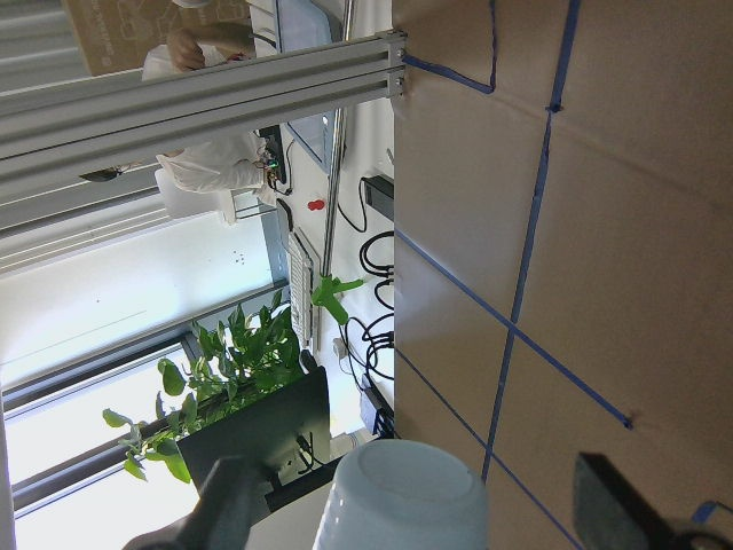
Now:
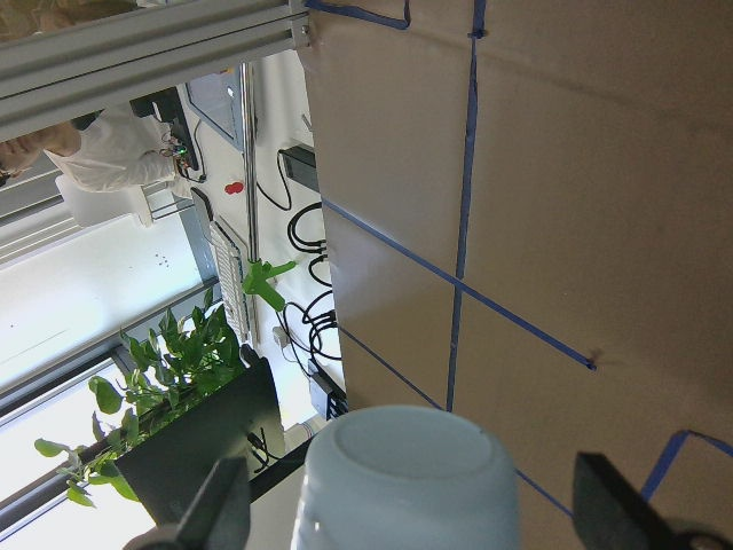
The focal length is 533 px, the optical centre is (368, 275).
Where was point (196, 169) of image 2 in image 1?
[284, 182]
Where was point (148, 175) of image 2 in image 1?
[239, 182]
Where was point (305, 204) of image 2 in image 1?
[379, 231]
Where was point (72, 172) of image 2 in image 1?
[173, 171]
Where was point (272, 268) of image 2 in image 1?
[340, 284]
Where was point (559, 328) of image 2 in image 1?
[602, 384]
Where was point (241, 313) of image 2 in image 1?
[306, 320]
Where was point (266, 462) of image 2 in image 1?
[310, 465]
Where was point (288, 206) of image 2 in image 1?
[363, 229]
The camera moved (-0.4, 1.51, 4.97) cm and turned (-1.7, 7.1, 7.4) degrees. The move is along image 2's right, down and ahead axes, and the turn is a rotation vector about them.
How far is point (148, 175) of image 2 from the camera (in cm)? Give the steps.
In image 1: (239, 182)
Lens distortion: small
Corrected for the turn = (239, 182) rotated by (1.7, -7.1, -7.4) degrees = (153, 184)
Shift in y = 184 - 175 = 9 px, too small to triangulate
Estimated depth ≈ 153.0 cm
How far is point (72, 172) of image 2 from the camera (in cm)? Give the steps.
In image 1: (173, 171)
Lens distortion: small
Corrected for the turn = (173, 171) rotated by (1.7, -7.1, -7.4) degrees = (79, 180)
Shift in y = 180 - 172 = 8 px, too small to triangulate
Estimated depth ≈ 144.4 cm
